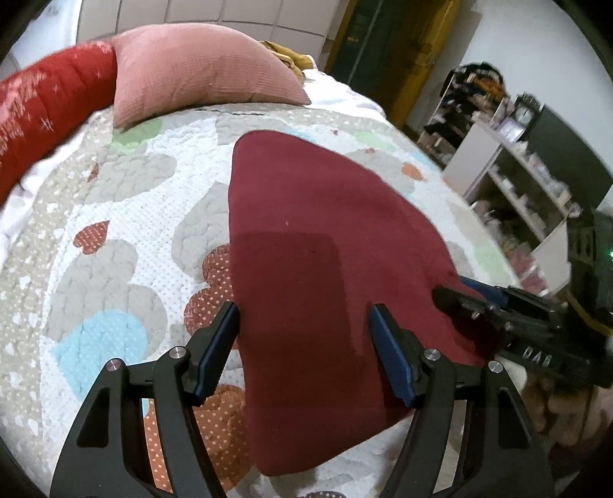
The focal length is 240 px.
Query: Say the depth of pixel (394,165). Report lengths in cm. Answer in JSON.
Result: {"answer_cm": 36.5}
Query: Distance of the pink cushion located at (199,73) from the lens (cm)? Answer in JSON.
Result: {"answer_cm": 27.1}
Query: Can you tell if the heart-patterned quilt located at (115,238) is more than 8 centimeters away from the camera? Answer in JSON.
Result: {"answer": true}
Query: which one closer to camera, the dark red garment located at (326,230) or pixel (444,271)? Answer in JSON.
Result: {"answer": "dark red garment located at (326,230)"}
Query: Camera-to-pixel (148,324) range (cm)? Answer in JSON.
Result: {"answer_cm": 13.4}
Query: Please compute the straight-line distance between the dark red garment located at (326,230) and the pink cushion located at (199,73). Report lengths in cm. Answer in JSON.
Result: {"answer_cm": 34.9}
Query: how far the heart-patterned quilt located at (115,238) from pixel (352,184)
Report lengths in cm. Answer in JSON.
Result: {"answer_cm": 21.3}
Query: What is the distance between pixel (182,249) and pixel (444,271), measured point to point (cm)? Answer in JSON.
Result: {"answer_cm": 21.7}
